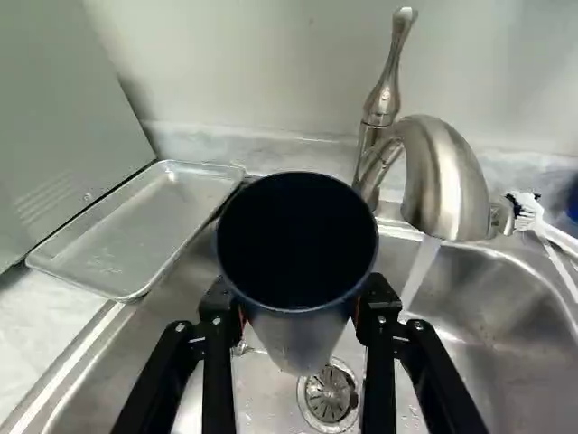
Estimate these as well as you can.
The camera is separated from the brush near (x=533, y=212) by 32.4 cm.
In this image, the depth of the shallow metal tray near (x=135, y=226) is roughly 38.8 cm.
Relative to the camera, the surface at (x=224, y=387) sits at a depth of 9.0 cm.
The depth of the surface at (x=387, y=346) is 10.9 cm.
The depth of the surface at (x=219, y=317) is 12.0 cm.
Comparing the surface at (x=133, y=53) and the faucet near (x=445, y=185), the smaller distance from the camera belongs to the faucet near (x=445, y=185).
